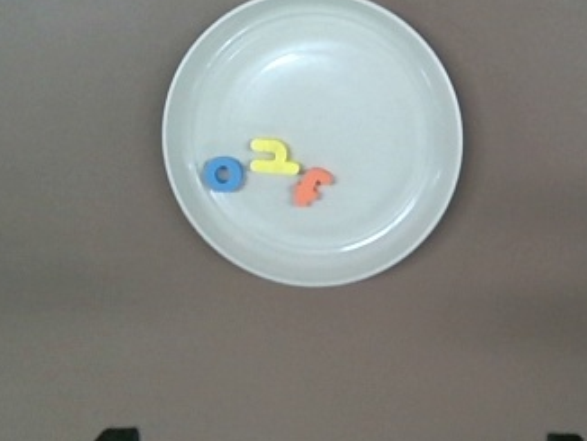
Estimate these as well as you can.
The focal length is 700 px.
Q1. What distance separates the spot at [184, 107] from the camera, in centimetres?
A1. 48

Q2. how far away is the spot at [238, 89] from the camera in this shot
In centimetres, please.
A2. 48

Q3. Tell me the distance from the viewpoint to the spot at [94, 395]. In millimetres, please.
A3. 562

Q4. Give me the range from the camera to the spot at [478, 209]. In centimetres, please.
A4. 48

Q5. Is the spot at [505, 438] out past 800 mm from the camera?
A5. no

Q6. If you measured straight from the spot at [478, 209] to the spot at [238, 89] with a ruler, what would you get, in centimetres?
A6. 19

